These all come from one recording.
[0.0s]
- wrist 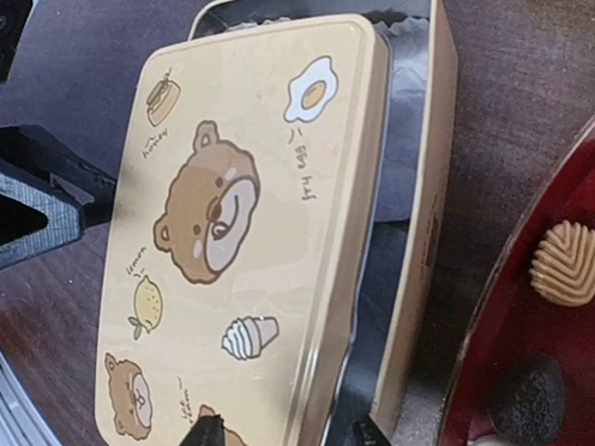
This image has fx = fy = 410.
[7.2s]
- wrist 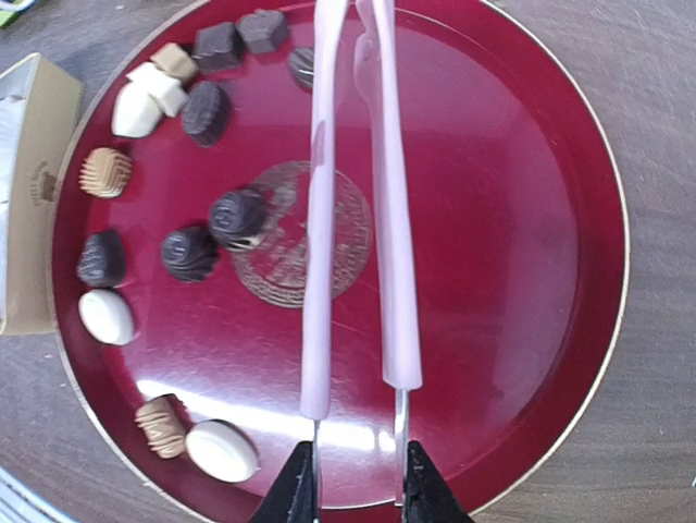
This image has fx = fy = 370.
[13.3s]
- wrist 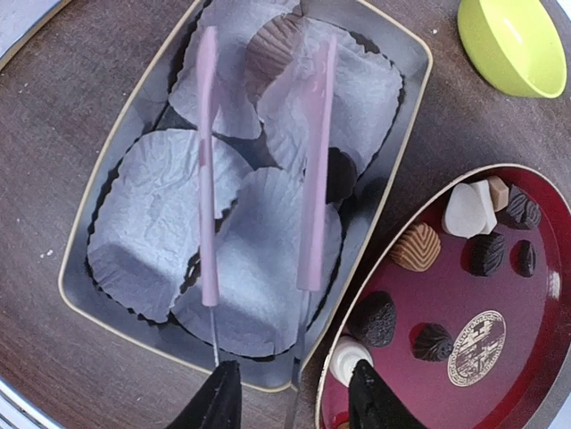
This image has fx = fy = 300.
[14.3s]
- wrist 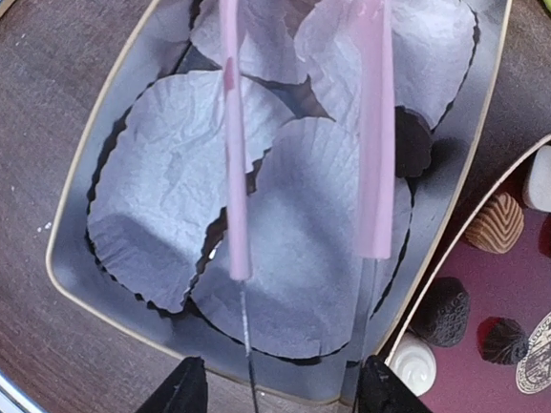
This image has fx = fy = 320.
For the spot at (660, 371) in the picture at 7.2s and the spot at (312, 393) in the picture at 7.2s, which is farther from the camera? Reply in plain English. The spot at (660, 371) in the picture at 7.2s is further away.
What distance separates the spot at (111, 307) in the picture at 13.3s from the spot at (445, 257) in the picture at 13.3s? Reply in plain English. Roughly 0.205 metres.
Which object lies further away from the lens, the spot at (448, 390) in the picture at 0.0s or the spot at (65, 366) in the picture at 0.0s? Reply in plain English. That would be the spot at (65, 366) in the picture at 0.0s.
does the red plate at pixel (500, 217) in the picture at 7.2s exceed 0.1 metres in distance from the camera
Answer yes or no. yes
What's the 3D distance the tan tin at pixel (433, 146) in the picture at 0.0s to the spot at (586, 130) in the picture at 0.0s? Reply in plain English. My estimate is 0.056 metres.
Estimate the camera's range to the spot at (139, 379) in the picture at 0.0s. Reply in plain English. Somewhere near 0.150 metres.
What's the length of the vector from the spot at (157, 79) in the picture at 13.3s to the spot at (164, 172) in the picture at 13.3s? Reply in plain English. That's roughly 0.047 metres.
